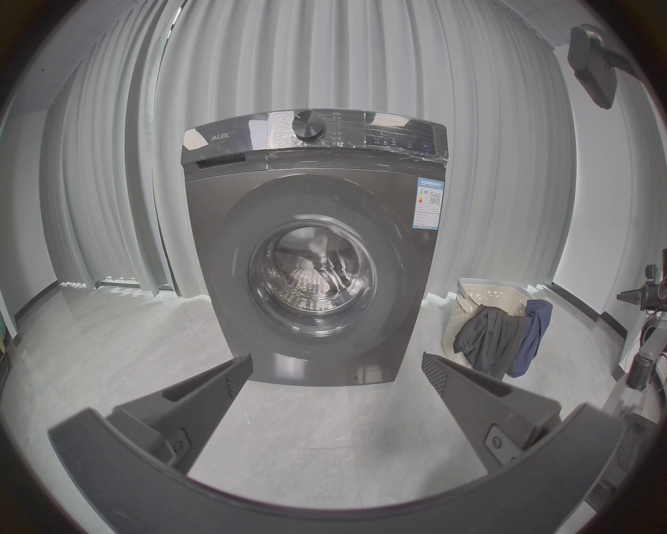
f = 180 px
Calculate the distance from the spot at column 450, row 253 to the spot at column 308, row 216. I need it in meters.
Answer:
approx. 1.055 m
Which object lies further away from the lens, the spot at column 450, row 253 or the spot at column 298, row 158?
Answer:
the spot at column 450, row 253
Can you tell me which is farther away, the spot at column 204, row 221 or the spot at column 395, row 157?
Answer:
the spot at column 204, row 221
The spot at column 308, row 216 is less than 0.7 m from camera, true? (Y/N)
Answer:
Y
